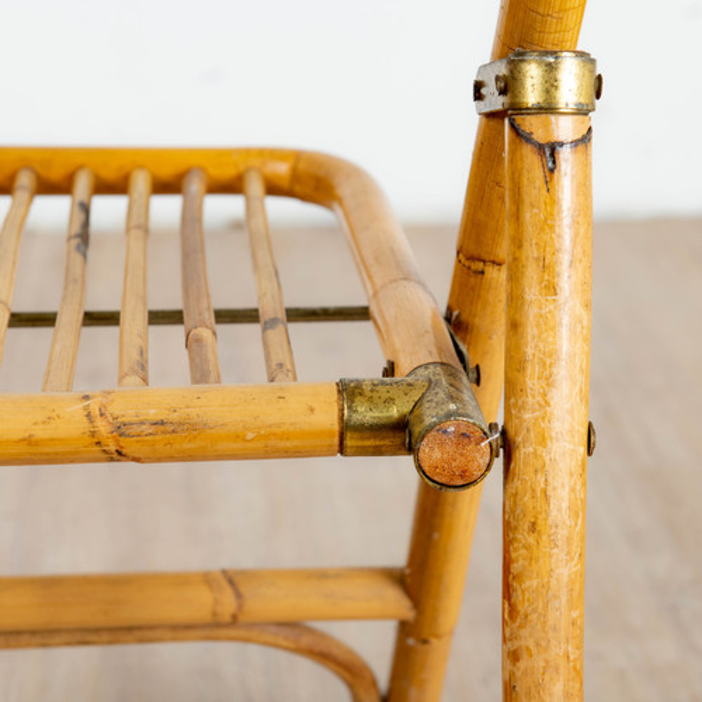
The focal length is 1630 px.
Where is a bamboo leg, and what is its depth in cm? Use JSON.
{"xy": [545, 402], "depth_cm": 56.3}
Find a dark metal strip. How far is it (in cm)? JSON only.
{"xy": [179, 316], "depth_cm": 77.1}
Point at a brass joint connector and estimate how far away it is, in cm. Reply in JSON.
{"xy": [420, 424], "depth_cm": 55.6}
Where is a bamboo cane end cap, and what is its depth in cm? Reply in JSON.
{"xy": [454, 454], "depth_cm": 55.3}
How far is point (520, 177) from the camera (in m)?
0.564
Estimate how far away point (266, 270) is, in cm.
71.8
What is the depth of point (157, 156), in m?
0.813
